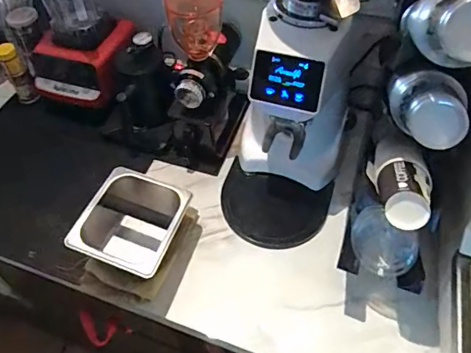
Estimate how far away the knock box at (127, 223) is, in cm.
76.9
